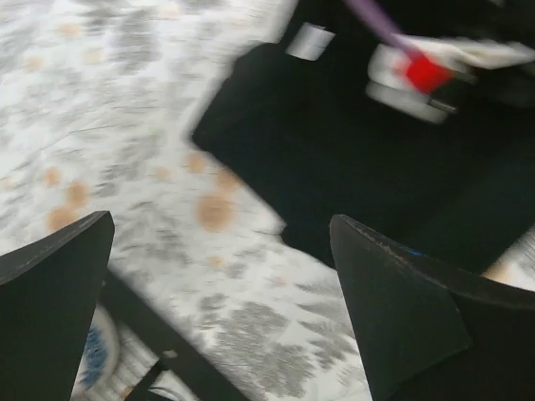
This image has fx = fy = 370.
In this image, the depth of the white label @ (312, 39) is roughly 35.1 centimetres.
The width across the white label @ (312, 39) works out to 3.0 centimetres.
